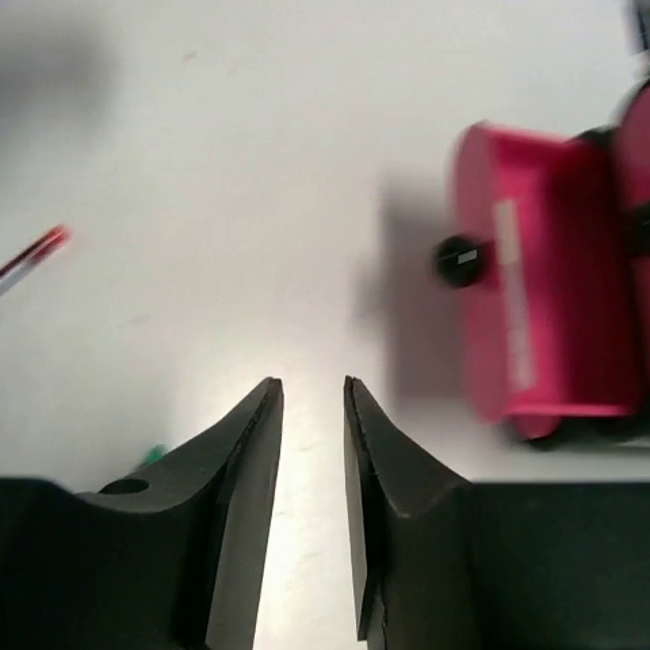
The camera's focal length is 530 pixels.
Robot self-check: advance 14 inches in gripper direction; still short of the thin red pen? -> No.
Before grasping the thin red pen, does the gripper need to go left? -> Yes.
